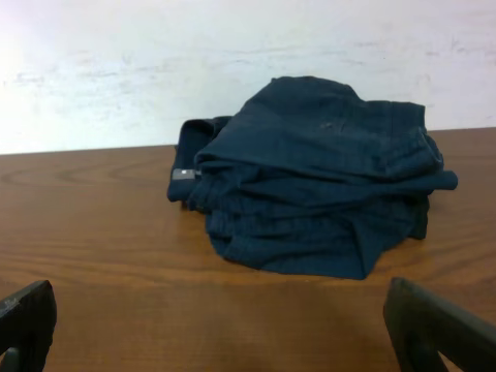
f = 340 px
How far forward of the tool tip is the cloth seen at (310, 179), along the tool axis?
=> 9.8in
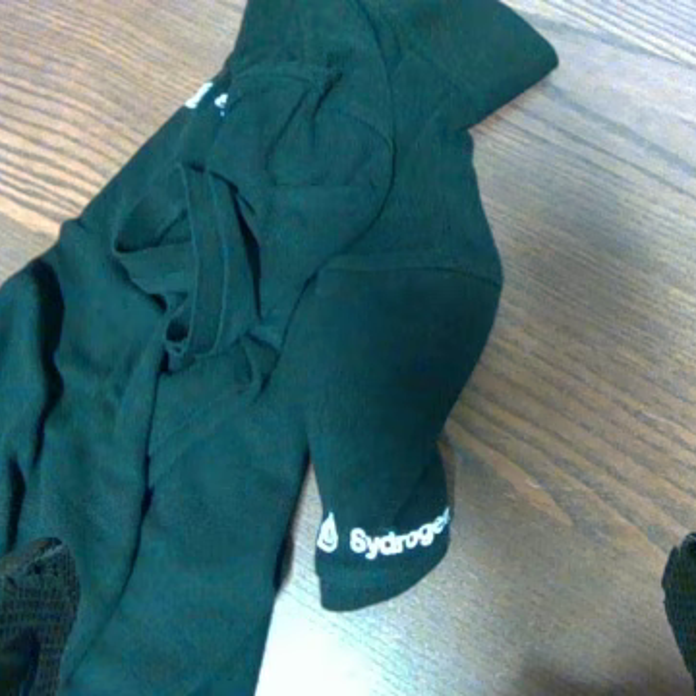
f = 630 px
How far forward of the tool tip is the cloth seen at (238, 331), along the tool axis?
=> 7.9in
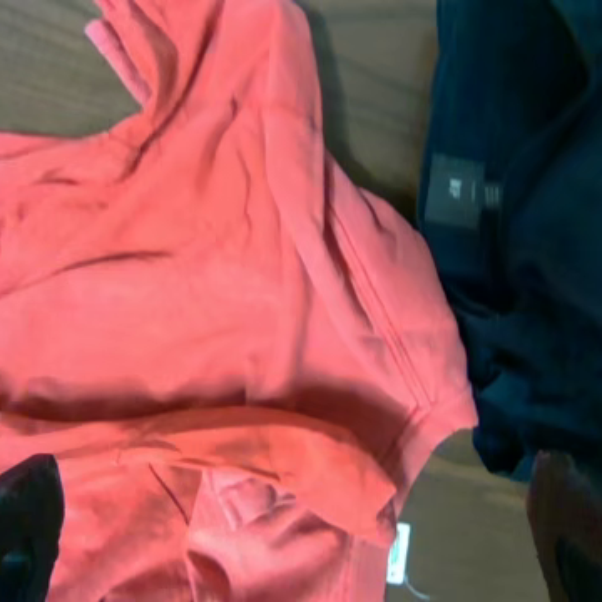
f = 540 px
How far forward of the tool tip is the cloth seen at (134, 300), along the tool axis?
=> 8.6in
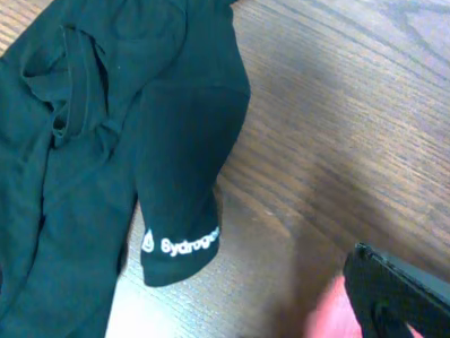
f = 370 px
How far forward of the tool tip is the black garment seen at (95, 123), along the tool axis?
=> 7.9in
